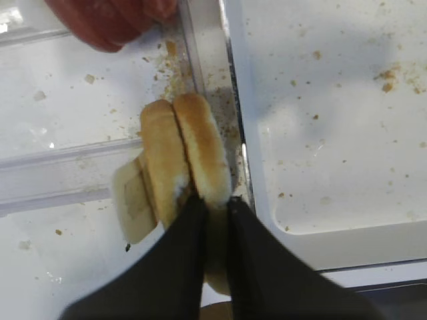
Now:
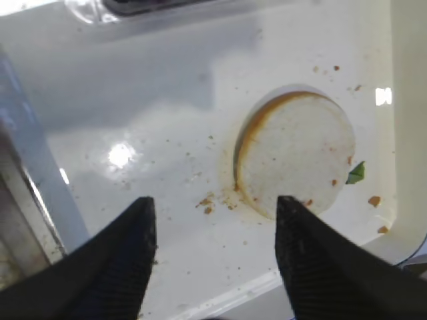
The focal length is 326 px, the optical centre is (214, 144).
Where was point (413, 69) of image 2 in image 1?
out of view
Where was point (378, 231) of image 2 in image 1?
out of view
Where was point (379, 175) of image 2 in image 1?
out of view
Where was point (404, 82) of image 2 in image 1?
out of view
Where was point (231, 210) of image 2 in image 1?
[417, 95]
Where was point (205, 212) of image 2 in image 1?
[385, 89]
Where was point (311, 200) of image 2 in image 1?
out of view
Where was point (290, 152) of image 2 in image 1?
out of view
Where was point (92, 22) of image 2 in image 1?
out of view
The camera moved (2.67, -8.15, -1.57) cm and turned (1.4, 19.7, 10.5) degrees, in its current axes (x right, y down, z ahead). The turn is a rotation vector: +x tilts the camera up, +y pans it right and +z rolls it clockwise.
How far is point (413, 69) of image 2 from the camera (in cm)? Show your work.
Match in image 1: out of view, so can't triangulate
Depth: about 22.4 cm
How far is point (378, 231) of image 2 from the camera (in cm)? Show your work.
Match in image 1: out of view, so can't triangulate
Depth: about 28.1 cm
